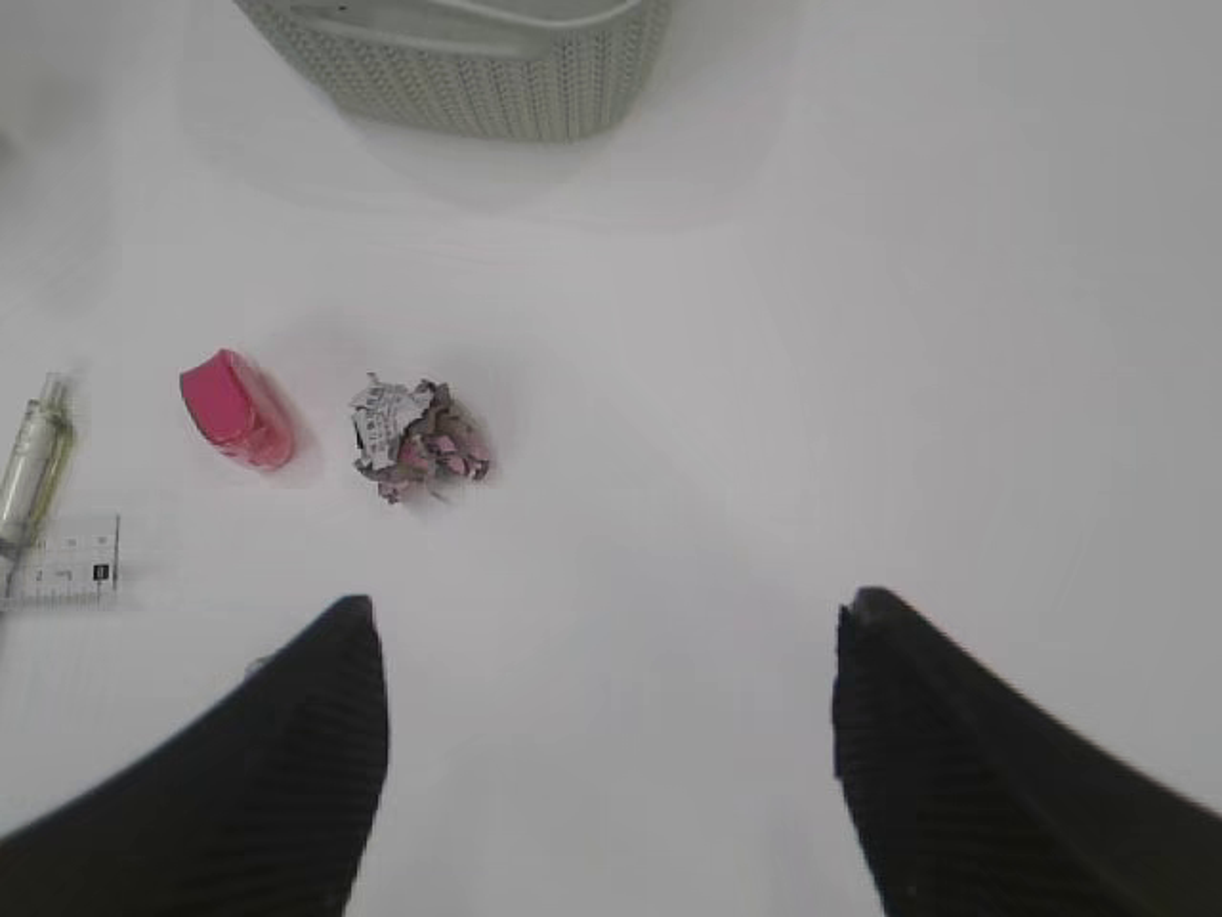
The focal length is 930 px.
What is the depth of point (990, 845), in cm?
7.7
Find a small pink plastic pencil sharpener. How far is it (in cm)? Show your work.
Location: (235, 409)
Edges: (206, 364), (272, 468)
Apparent size = √((272 − 206)² + (468 − 364)²) = 123 px
Physical size ≈ 4.0 cm
Distance from the camera = focal length × physical size / apparent size = 930 × 4.0 / 123 = 30.2 cm
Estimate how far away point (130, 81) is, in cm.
36.0
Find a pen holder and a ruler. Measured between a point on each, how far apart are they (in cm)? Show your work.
Pen holder: pixel (548, 71), depth ≈ 28.7 cm
Ruler: pixel (69, 568), depth ≈ 31.0 cm
Offset in the image plane ≈ 22.2 cm
Depth offset = 31.0 − 28.7 = 2.3 cm
Straight-line distance = √(offset in the image plane² + depth offset²) = √(22.2² + 2.3²) = 22.3 cm
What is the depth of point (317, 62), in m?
0.304
